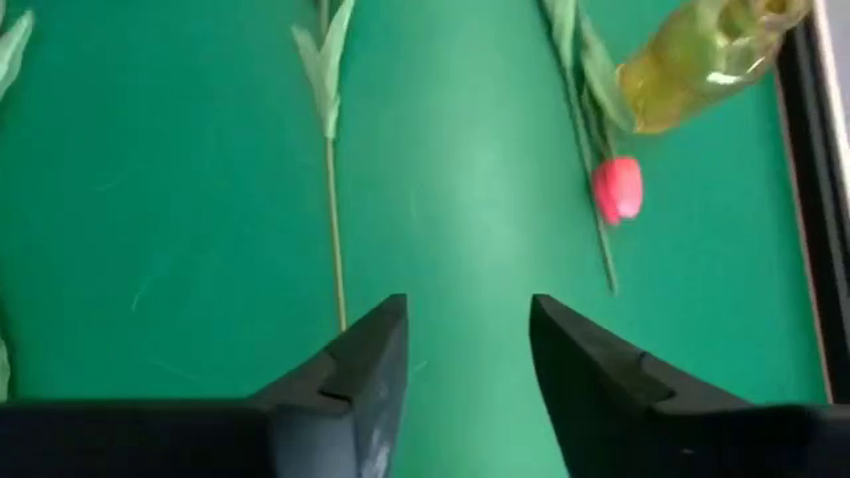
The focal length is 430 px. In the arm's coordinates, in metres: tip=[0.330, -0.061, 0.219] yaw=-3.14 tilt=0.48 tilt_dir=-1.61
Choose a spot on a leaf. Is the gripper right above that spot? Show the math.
Leaf: at (16, 39)
Spot straight below the gripper: (439, 300)
Error right in the image: about -0.318 m
Error up in the image: about 0.192 m
Image right, in the arm's axes = (cos(yaw), sin(yaw)) = (cos(-3.14), sin(-3.14)) = (-1.000, -0.002)
Image up, in the arm's axes = (-sin(yaw), cos(yaw)) = (0.002, -1.000)
Move = error right * image right + error up * image up = -0.318 * (-1.000, -0.002) + 0.192 * (0.002, -1.000) = (0.318, -0.191) m
Goal = tip + move = (0.330, -0.061) + (0.318, -0.191) = (0.648, -0.252) m
Distance to move = sqrt(0.318^2 + (-0.191)^2) = 0.371 m
Lined up (within 0.02 m)? 0.371 >= 0.02, so no
